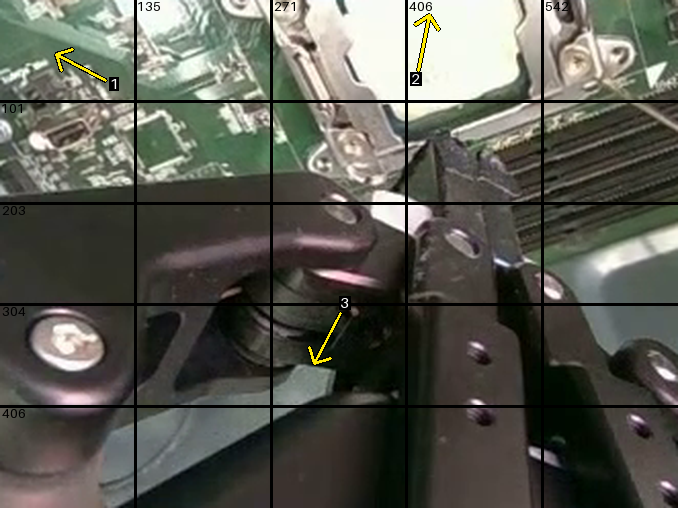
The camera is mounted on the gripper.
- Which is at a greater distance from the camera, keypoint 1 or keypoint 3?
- Keypoint 1.
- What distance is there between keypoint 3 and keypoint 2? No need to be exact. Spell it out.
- One hundred thirty-five millimetres.
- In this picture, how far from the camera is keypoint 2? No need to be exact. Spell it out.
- Two hundred eighteen millimetres.
